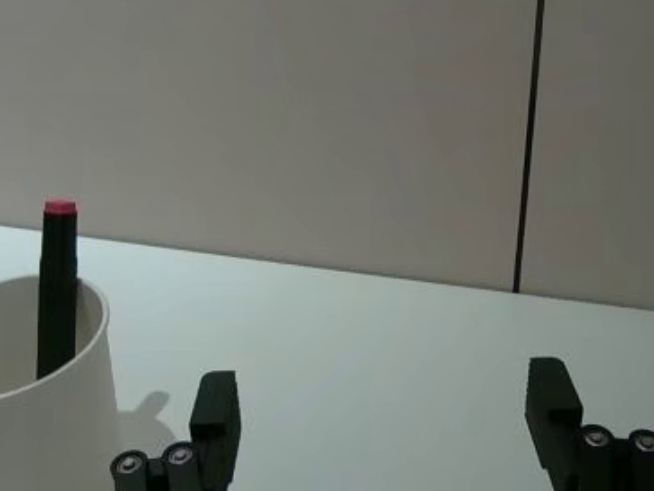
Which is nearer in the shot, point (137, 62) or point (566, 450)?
point (566, 450)

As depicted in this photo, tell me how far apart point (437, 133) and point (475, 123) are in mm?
28

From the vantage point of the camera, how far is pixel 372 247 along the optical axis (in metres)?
0.55

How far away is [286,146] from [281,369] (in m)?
0.16

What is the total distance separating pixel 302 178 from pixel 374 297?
0.346ft

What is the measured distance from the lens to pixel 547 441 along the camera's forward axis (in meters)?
0.16

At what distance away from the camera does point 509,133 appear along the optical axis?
0.47 m

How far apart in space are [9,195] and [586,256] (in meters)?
0.49

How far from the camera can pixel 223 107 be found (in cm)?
52.1

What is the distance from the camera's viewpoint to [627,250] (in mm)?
488

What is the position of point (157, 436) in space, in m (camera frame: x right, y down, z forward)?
(-0.101, 0.114, 0.443)

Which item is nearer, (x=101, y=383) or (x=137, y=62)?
(x=101, y=383)

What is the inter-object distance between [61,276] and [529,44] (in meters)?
0.30

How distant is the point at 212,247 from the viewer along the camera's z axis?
0.60 metres

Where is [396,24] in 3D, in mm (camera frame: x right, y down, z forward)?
(45, -143, 445)

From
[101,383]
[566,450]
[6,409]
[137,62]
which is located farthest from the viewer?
[137,62]

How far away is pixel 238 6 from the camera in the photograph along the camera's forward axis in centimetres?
47.1

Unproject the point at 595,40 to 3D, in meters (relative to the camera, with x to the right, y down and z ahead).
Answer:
(0.164, -0.124, 0.413)

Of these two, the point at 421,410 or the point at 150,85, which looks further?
the point at 150,85

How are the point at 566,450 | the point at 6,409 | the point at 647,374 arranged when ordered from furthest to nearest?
1. the point at 647,374
2. the point at 6,409
3. the point at 566,450

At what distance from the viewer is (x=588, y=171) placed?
1.521 feet

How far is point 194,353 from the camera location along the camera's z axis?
1.646 ft

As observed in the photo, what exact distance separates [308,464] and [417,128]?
0.23 metres
